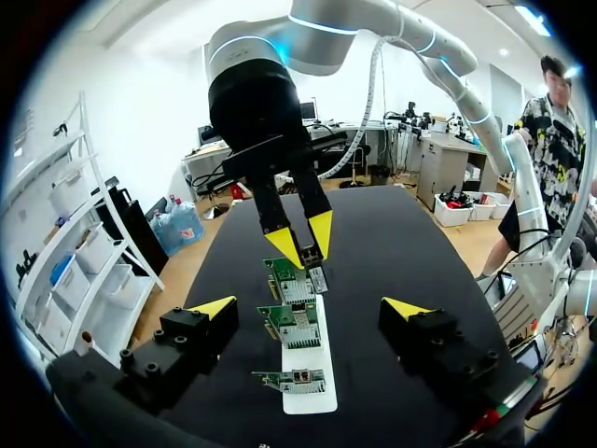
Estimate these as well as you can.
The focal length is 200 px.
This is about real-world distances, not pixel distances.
> The point at (382,70) to the point at (287,292), how far?
10.5 feet
> Could you check which is nearer to the camera, the point at (160,125) or the small silver optical module at (317,277)?
The small silver optical module at (317,277) is in front.
> what is the distance from camera to the point at (223,214) minus the distance to the point at (308,214)
About 7.0 feet further away.
> The small silver optical module at (317,277) to the point at (453,228), how far?
I get 6.6 feet.
